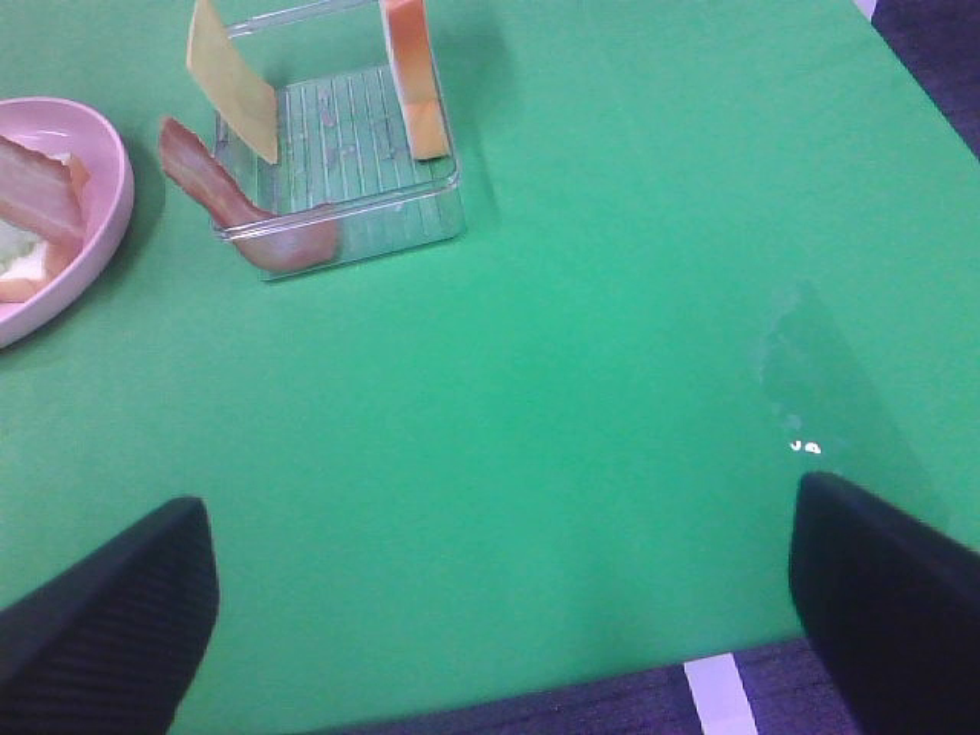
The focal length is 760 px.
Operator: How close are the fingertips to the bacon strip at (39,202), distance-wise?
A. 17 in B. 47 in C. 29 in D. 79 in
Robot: A. 17 in
